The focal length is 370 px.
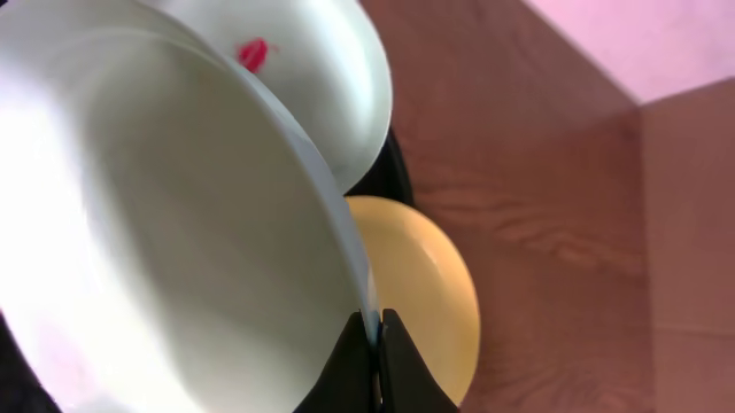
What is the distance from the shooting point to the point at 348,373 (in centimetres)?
6.4

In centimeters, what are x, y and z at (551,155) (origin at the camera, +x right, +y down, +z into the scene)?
(25.9, -6.8, 51.2)

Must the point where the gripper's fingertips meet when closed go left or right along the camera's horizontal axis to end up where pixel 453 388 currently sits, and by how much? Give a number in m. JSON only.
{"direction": "right", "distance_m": 0.073}

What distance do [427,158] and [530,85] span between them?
23.6 cm

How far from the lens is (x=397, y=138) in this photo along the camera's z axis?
362 mm

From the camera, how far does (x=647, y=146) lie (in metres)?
0.67

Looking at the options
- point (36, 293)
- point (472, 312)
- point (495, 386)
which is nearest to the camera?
point (36, 293)

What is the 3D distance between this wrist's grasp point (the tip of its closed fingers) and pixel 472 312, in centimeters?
25.1

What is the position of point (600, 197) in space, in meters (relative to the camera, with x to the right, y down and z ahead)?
(0.363, -0.011, 0.569)

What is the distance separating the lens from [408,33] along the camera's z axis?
39.0cm

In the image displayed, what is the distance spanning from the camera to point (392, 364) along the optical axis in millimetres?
66

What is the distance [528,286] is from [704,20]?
0.46m

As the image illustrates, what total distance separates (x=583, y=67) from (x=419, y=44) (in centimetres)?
36.5

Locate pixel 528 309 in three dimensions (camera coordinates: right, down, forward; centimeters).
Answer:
(19.4, 12.3, 43.6)

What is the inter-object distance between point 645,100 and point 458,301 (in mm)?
649

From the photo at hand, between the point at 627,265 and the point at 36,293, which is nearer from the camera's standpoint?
the point at 36,293

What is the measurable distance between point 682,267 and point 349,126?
627mm

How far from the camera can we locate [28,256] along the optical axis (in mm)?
140

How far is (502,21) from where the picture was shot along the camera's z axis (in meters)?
0.49

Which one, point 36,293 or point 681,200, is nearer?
point 36,293

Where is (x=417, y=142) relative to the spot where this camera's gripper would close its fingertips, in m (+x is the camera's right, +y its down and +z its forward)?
(0.054, -0.097, 0.280)

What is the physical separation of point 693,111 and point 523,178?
0.41m

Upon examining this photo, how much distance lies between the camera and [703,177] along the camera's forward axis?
1.951 feet

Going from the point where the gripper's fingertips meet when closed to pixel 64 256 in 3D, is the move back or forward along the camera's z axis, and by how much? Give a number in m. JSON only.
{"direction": "forward", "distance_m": 0.047}

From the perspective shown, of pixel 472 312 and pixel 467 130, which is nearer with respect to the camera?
pixel 472 312

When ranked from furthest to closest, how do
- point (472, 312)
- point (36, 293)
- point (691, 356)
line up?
1. point (691, 356)
2. point (472, 312)
3. point (36, 293)

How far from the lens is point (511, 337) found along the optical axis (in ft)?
1.35
